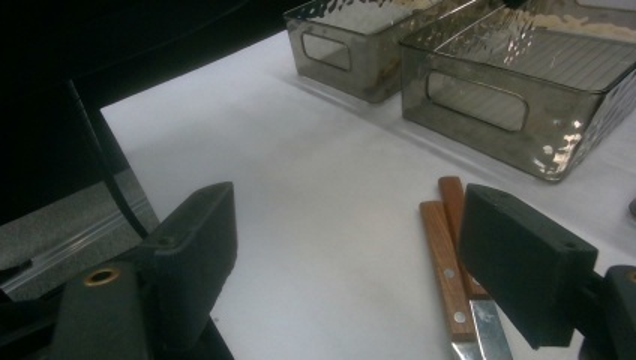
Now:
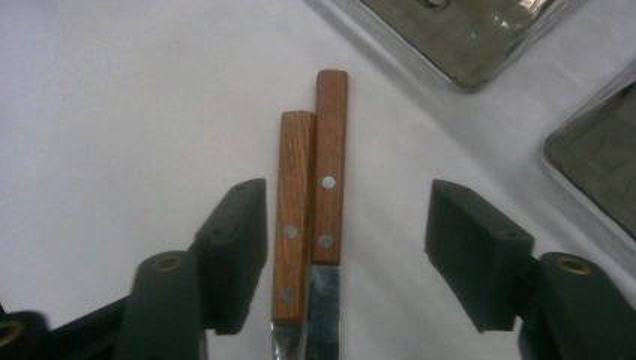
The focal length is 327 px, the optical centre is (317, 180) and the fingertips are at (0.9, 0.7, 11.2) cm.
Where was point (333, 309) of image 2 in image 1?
[499, 333]
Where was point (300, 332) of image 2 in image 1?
[479, 348]
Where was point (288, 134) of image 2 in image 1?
[428, 214]
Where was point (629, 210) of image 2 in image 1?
out of view
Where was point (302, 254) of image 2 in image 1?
[463, 288]
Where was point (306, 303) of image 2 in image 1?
[476, 326]
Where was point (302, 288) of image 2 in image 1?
[470, 313]
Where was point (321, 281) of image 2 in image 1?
[481, 311]
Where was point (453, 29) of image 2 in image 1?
[529, 145]
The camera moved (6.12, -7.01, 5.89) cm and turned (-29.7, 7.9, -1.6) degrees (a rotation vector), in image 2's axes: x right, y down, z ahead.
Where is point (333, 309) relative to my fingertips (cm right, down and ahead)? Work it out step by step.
Match in image 1: (499, 333)
Lens distortion: small
Corrected for the turn = (499, 333) rotated by (29.7, -7.9, 1.6) degrees = (429, 154)
Disparity in y = 154 − 309 = -155 px
Pixels from centre = 154 − 180 = -26 px
Depth = (focal length × move down − pixels from centre × move ahead) / disparity = (327 × (-7.01) − (-26) × 5.89) / (-155) = (-2292.27 − (-153.14)) / (-155) = -2139.13 / (-155) = 13.8 cm
Right of the camera = (x − centre x) × depth / focal length = (333 − 317) × 13.8 / 327 = 0.7 cm
Down from the camera = (y − centre y) × depth / focal length = (309 − 180) × 13.8 / 327 = 5.4 cm
From the fingertips = (right, down, depth) − fingertips = (0.7, 5.4, 13.8) − (0.9, 0.7, 11.2) = (-0.2, 4.7, 2.6) cm
Between the fingers? no
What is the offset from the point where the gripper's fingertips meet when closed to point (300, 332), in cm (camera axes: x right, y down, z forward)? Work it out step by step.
Match in image 1: (479, 348)
Lens distortion: small
Corrected for the turn = (479, 348) rotated by (29.7, -7.9, 1.6) degrees = (410, 165)
Disparity in y = 165 − 332 = -167 px
Pixels from centre = 165 − 180 = -15 px
Depth = (focal length × move down − pixels from centre × move ahead) / disparity = (327 × (-7.01) − (-15) × 5.89) / (-167) = (-2292.27 − (-88.35)) / (-167) = -2203.92 / (-167) = 13.2 cm
Right of the camera = (x − centre x) × depth / focal length = (300 − 317) × 13.2 / 327 = -0.7 cm
Down from the camera = (y − centre y) × depth / focal length = (332 − 180) × 13.2 / 327 = 6.1 cm
From the fingertips = (right, down, depth) − fingertips = (-0.7, 6.1, 13.2) − (0.9, 0.7, 11.2) = (-1.6, 5.4, 2.0) cm
Between the fingers? no
